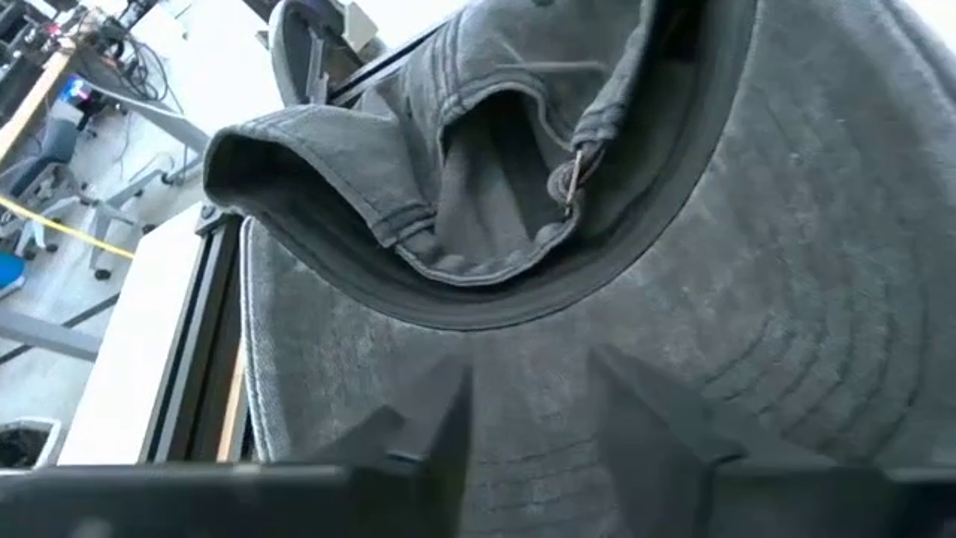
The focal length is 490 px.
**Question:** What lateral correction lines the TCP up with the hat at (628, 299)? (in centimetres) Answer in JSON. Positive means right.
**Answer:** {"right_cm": 2.3}

